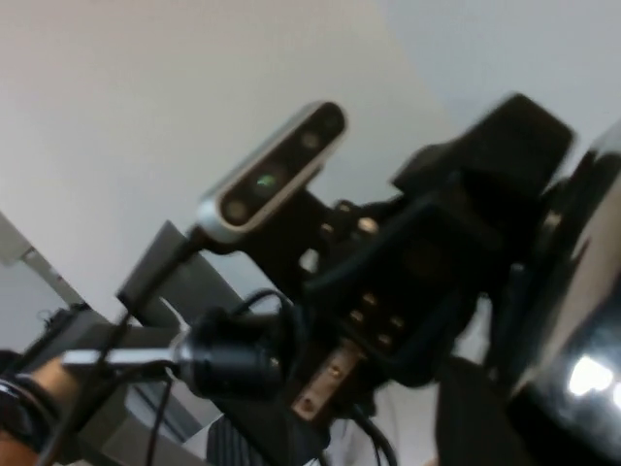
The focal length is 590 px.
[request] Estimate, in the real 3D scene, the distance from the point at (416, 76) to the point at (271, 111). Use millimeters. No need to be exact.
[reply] 217
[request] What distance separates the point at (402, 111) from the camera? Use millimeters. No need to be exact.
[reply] 874
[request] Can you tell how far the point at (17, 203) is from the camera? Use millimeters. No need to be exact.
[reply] 923
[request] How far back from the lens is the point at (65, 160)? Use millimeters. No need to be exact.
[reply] 896
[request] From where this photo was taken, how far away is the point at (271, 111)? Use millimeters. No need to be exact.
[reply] 870
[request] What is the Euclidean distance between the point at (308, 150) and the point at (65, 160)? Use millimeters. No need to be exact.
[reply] 745
